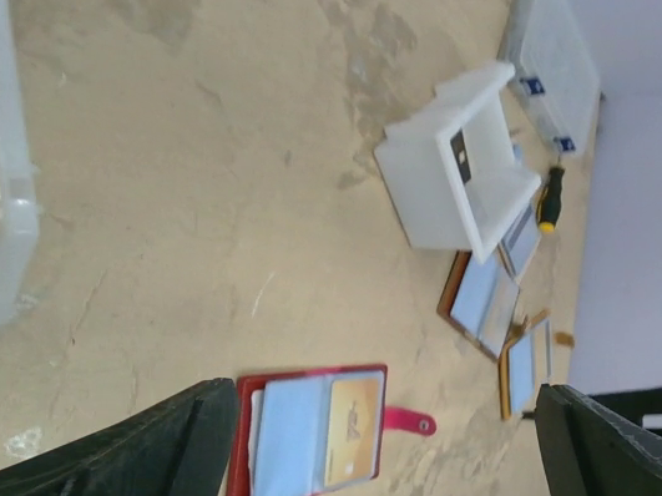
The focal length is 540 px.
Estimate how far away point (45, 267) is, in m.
0.267
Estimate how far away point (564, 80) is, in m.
0.672
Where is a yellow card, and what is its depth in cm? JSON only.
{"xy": [355, 391], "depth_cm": 44.8}
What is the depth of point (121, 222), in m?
0.295
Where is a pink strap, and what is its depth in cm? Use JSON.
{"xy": [407, 420], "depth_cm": 51.7}
